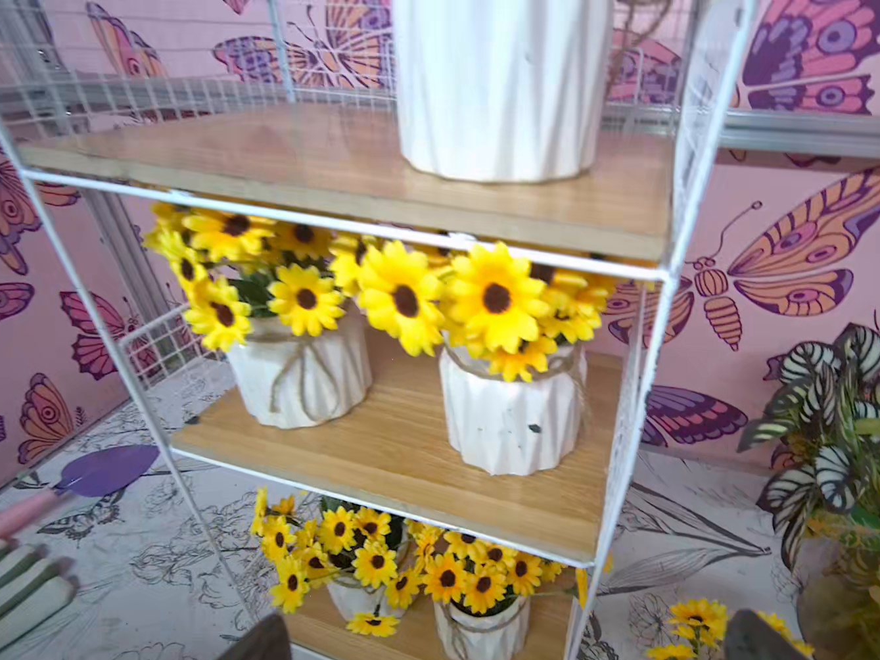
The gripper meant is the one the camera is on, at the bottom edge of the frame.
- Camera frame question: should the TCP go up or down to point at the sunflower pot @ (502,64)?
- Up from the camera's view.
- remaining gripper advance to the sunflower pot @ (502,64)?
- Approximately 12.3 cm.
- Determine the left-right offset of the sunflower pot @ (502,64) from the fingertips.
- From here, 0.3 cm to the left.
